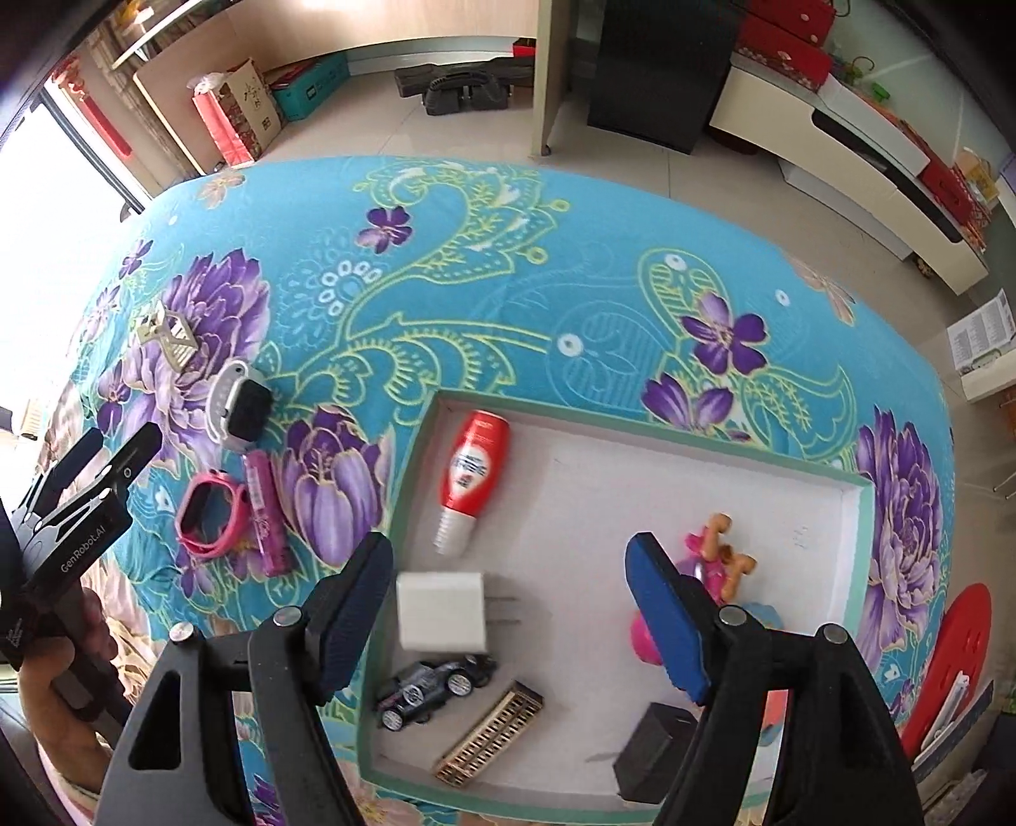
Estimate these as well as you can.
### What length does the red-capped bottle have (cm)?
7.5 centimetres

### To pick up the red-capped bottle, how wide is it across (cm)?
2.5 centimetres

